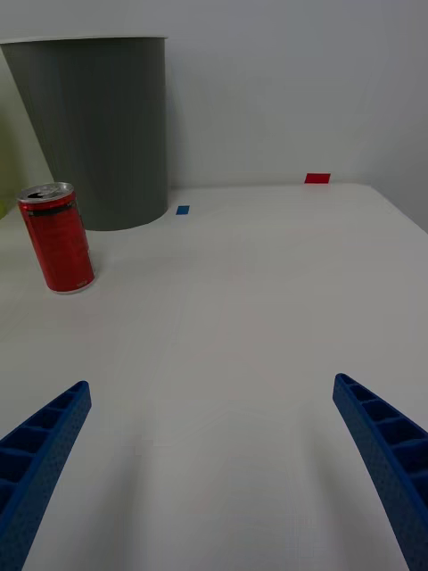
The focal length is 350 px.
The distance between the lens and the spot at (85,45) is 36.2 cm.
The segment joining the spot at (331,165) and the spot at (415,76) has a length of 17.5 cm.
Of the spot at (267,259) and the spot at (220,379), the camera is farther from the spot at (267,259).
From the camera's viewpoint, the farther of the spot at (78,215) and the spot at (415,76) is the spot at (415,76).
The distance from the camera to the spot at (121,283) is 38.5 cm.
